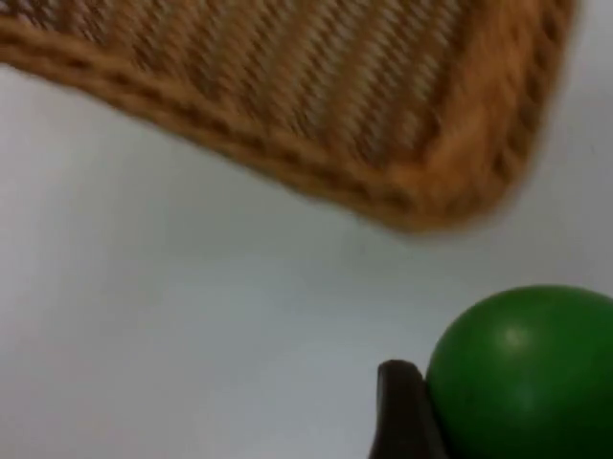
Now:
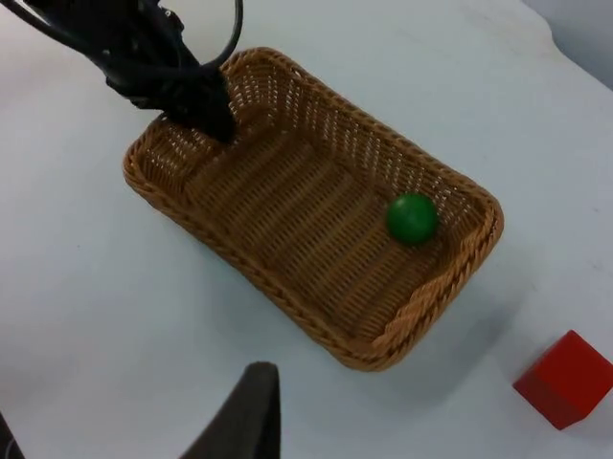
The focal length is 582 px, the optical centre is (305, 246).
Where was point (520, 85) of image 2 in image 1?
out of view
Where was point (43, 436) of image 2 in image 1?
out of view
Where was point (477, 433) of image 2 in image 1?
out of view
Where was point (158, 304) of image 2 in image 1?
[103, 362]
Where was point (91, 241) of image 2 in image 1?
[17, 254]
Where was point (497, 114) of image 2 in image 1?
out of view
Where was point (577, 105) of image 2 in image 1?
out of view
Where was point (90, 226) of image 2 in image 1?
[16, 229]
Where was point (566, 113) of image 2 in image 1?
out of view
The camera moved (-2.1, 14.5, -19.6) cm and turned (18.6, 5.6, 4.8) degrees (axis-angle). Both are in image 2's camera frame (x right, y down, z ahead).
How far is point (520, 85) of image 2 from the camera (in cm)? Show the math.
In image 1: out of view, so can't triangulate
Depth ≈ 65.5 cm
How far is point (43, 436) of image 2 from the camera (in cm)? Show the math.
In image 1: out of view, so can't triangulate
Depth ≈ 44.8 cm
